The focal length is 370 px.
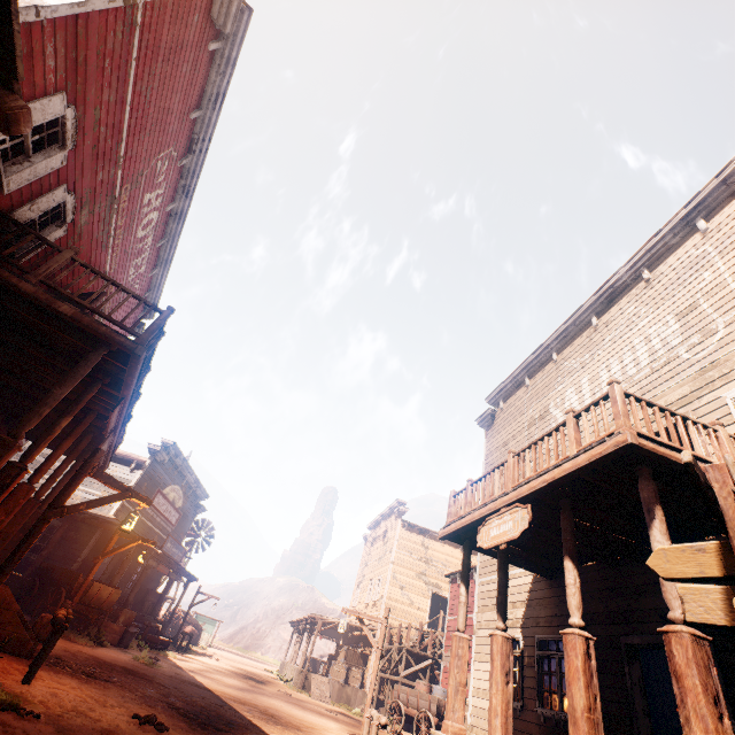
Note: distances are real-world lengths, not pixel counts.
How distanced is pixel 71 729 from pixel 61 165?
29.4ft

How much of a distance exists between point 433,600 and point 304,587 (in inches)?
1919

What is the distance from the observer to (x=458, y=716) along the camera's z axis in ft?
23.8

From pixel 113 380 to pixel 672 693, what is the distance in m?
19.1

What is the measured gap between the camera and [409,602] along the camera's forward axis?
25.1m

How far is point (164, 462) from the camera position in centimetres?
2172

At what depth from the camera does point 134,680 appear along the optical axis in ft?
28.9

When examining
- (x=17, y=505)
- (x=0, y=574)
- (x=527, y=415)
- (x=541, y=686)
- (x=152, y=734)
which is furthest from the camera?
(x=527, y=415)

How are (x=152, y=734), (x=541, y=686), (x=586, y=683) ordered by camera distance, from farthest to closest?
1. (x=541, y=686)
2. (x=152, y=734)
3. (x=586, y=683)

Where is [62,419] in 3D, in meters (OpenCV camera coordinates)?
(-5.96, 1.02, 7.19)

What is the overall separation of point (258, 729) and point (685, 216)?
642 inches

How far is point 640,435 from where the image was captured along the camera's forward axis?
17.8ft

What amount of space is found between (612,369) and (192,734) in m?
12.6

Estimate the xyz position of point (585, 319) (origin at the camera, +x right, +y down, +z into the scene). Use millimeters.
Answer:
(7546, -1653, 12742)

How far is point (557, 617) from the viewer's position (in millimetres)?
9211

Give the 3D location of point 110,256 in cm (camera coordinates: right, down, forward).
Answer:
(-804, -347, 1151)

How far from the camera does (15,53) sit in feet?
7.61

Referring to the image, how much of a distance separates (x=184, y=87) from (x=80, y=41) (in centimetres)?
399

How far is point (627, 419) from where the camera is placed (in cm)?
545

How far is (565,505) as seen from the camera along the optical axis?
6.56m

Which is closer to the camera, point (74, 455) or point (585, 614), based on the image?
point (585, 614)

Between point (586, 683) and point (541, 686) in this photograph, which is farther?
point (541, 686)

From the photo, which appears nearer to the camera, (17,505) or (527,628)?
(17,505)
